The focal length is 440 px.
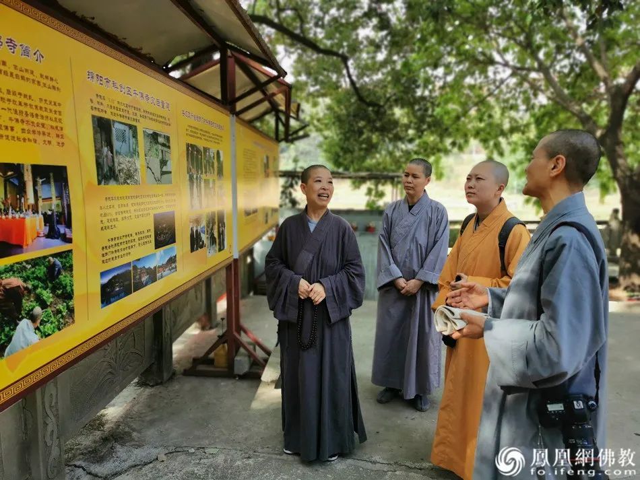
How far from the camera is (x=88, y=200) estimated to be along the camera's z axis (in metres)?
1.79

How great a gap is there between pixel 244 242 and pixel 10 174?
2931 millimetres

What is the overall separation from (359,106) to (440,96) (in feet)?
6.33

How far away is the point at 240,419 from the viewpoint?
11.1 ft

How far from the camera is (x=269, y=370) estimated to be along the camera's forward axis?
13.3 feet

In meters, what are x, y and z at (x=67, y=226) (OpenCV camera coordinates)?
(-0.95, -0.05, 1.67)

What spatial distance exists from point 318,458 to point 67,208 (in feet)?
7.01

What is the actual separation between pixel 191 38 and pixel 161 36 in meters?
0.28

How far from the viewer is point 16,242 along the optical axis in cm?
142

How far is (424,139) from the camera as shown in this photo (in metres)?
10.4

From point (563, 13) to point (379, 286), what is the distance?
6.51m

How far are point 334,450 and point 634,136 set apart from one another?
9.52 meters

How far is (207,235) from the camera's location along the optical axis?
326 cm

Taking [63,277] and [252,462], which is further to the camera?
[252,462]

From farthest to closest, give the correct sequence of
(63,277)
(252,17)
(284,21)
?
(284,21) → (252,17) → (63,277)

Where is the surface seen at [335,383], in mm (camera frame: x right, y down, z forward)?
(95, 898, 2785)

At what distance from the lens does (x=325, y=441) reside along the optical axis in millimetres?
2762

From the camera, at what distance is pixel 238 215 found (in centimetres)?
400

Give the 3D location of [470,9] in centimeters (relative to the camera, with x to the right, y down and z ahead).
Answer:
(259, -397, 765)

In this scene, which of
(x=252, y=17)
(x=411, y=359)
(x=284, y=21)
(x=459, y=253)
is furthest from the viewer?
(x=284, y=21)

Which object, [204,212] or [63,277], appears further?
[204,212]

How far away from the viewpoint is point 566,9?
7656 mm

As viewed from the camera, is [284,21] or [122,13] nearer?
[122,13]
